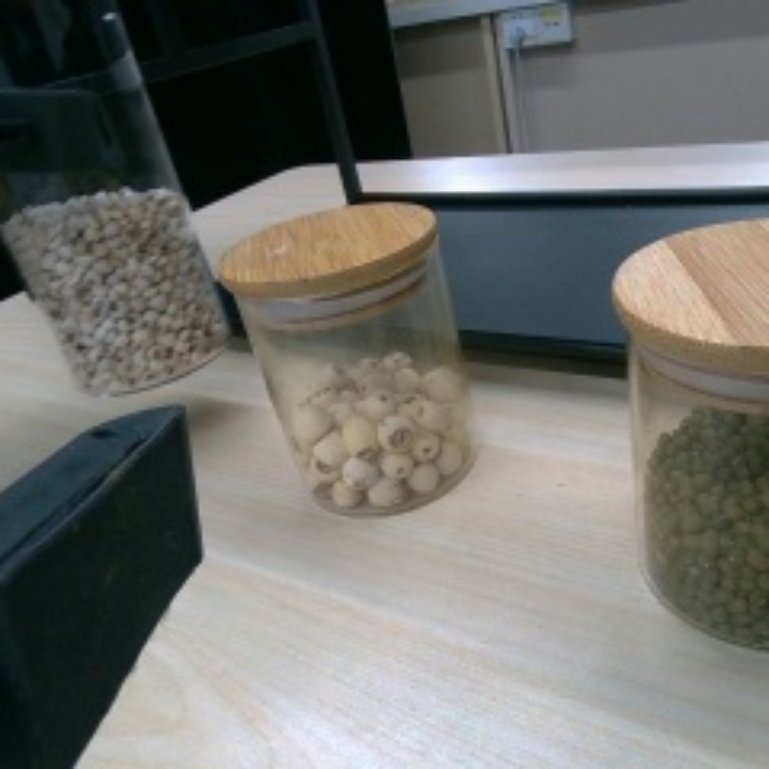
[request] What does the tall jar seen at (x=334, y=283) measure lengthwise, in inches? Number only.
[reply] 4.1
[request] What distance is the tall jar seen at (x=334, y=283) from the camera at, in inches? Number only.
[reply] 7.5
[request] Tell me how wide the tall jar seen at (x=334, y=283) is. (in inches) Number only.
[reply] 2.4
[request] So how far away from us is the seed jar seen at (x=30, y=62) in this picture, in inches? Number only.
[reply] 9.0
